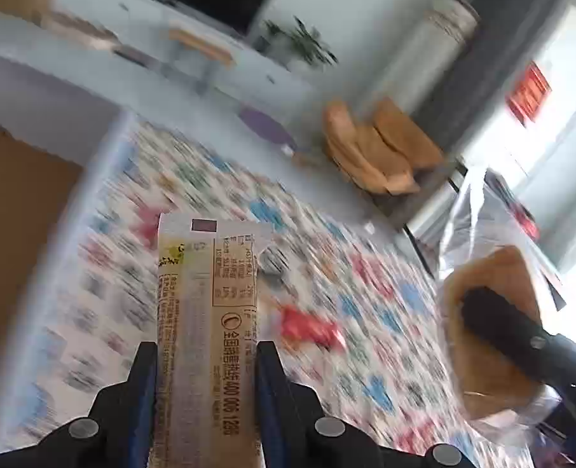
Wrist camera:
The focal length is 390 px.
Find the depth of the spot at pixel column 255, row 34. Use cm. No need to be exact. 266 centimetres.
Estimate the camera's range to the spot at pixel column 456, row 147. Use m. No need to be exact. 2.55 metres.
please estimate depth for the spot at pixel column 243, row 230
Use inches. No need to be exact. 6 inches.
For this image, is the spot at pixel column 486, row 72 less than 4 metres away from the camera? Yes.
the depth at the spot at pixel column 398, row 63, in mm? 2737 millimetres.
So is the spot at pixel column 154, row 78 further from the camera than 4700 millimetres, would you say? No.
